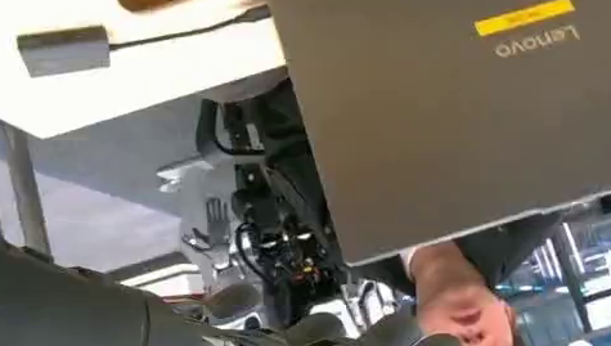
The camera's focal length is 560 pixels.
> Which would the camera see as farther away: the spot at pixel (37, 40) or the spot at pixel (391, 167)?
spot at pixel (37, 40)
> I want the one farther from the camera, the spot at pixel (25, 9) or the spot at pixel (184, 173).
spot at pixel (184, 173)
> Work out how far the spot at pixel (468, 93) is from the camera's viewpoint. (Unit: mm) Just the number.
383
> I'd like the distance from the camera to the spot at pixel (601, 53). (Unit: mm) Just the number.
379
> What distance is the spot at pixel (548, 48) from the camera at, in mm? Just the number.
387
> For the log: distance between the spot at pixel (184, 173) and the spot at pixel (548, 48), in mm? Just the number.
3577
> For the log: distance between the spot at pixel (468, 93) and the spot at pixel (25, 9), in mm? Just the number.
325
